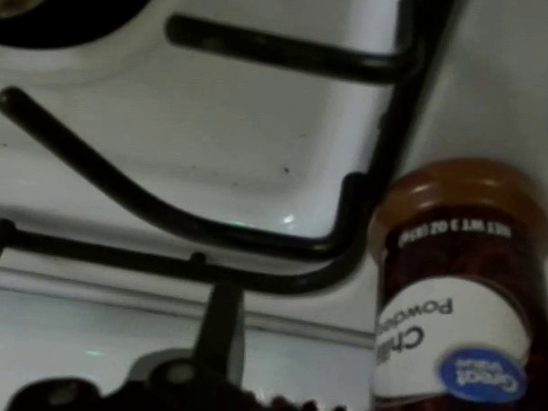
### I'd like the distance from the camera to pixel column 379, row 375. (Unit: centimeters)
about 14.5 centimeters

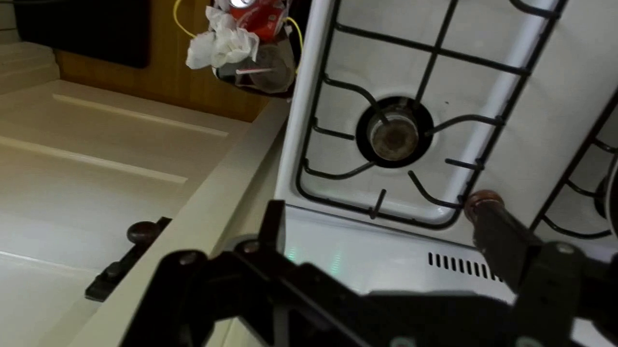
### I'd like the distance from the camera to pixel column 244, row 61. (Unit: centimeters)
about 69.2 centimeters

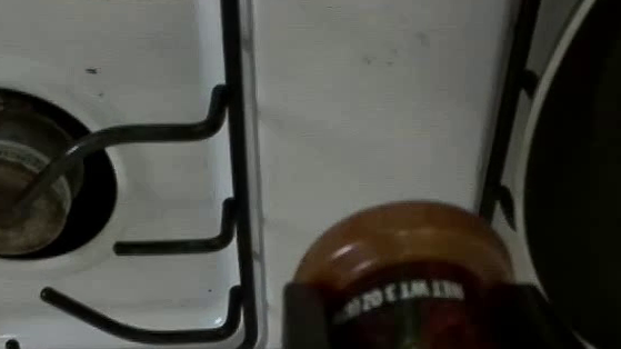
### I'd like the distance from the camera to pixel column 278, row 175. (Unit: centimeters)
about 35.7 centimeters

